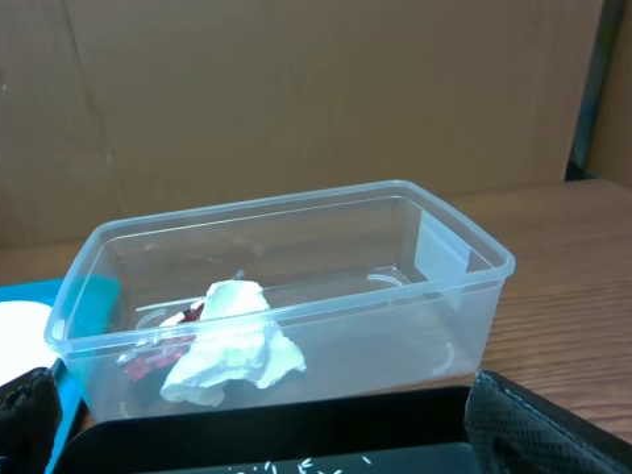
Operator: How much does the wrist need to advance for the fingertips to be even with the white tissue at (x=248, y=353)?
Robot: Estimated 0.156 metres.
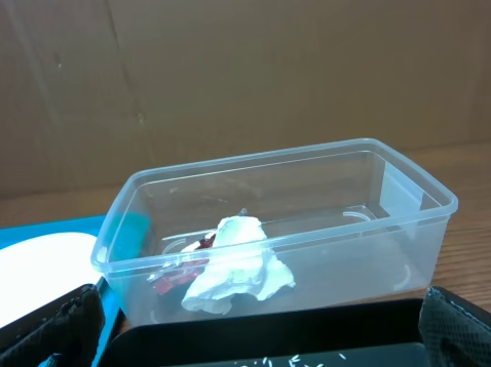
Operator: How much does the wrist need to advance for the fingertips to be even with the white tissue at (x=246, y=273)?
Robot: Estimated 0.156 metres.
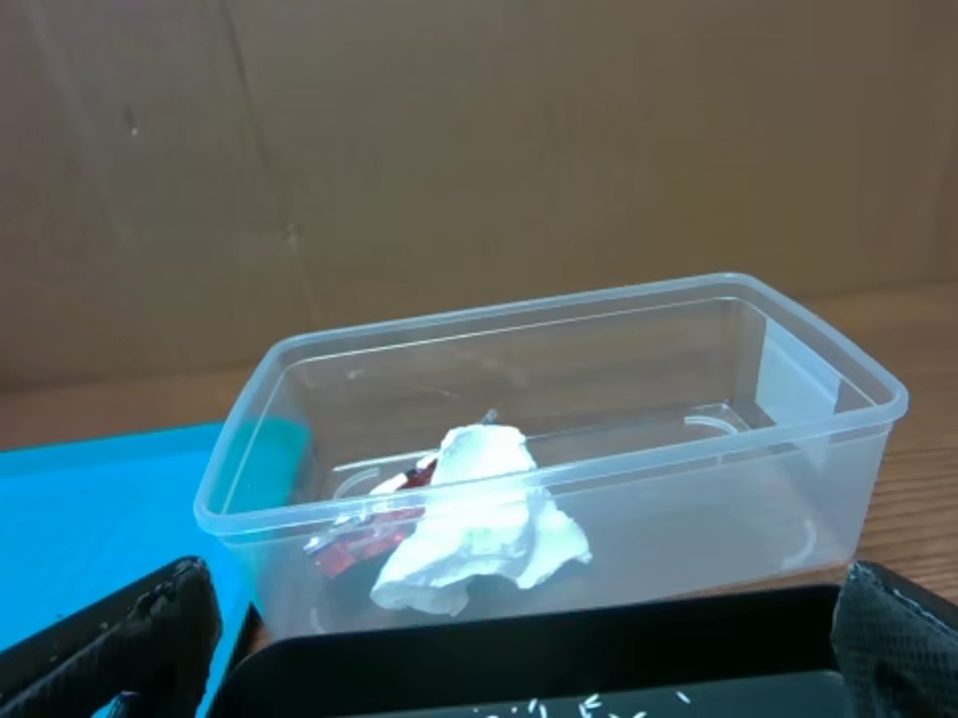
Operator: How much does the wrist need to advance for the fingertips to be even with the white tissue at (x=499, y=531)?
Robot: Estimated 0.155 metres.
